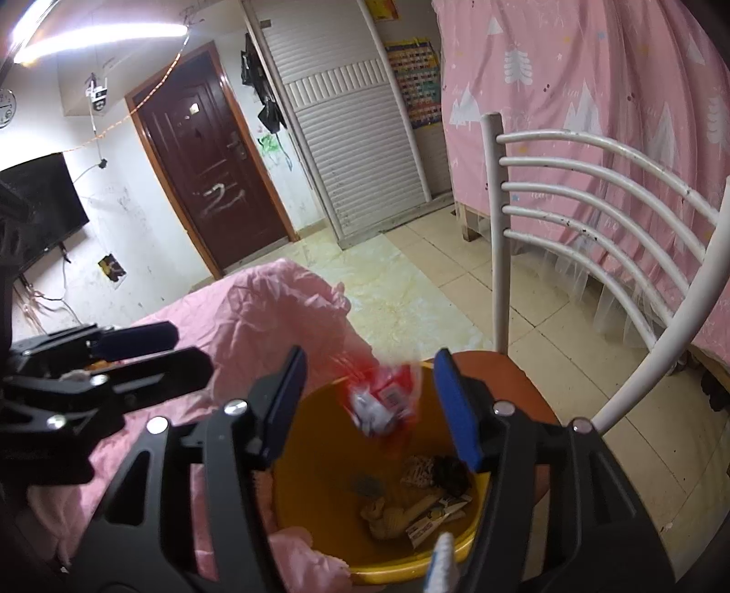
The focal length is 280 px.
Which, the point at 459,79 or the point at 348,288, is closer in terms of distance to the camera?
the point at 459,79

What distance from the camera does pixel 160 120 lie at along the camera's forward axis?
157.0 cm

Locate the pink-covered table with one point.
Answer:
(273, 310)

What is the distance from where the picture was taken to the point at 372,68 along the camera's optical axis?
143.5 cm

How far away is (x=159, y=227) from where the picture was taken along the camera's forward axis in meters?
1.981

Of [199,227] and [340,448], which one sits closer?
[340,448]

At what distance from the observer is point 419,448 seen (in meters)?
0.387

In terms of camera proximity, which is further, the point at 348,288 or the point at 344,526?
the point at 348,288

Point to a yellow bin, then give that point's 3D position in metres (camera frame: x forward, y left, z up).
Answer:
(474, 510), at (0.286, -0.150, -0.320)

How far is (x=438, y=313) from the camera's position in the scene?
1.254 metres

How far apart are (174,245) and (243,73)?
64.26 inches

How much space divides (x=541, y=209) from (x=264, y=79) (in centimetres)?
173.2

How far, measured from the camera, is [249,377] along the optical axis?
9.20 inches

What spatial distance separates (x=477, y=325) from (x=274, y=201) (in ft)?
6.335

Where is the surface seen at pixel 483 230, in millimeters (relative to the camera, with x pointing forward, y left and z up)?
(1522, -661, 331)

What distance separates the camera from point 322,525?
236 millimetres

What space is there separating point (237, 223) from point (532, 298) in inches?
92.14

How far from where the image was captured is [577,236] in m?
0.805

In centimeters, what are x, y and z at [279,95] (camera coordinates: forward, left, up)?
(136.5, 55.3, 118.0)
